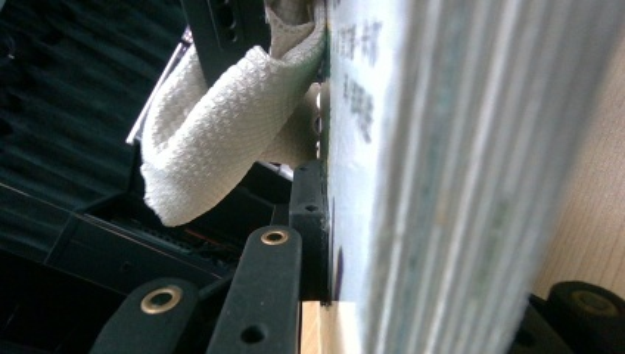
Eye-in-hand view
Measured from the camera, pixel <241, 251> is 2012 millimeters away.
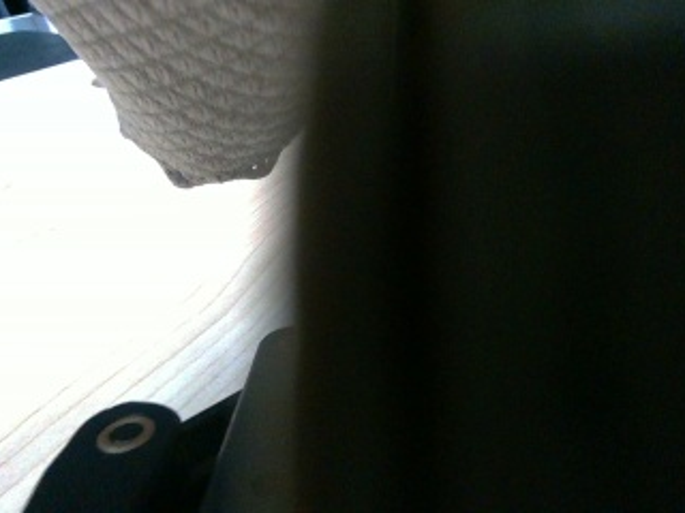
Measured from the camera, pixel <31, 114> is 345 millimeters away.
